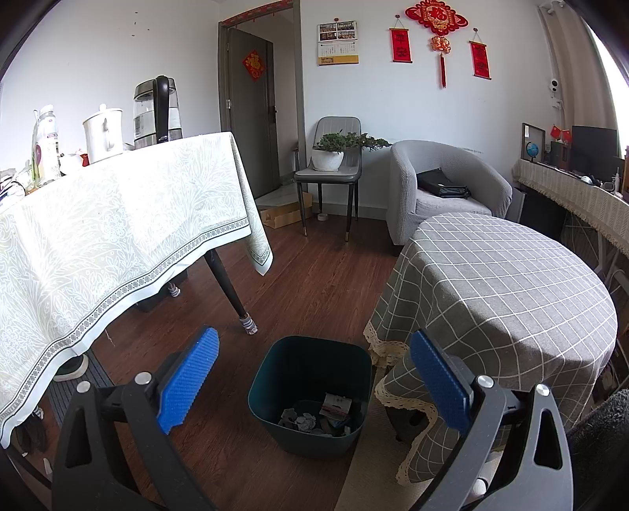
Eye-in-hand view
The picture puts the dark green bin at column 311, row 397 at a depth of 63.6 cm.
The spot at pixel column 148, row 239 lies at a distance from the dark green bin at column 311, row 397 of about 59.7 cm.
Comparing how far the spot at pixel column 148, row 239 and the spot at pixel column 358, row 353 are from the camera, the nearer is the spot at pixel column 148, row 239.
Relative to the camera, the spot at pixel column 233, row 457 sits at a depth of 47.2 cm.
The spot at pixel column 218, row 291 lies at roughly 115.3 cm from the camera.
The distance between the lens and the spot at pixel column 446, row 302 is 26.4 cm.
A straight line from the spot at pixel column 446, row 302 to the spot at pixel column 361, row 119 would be 172.4 cm long.
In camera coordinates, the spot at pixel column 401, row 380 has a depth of 32.0 cm.
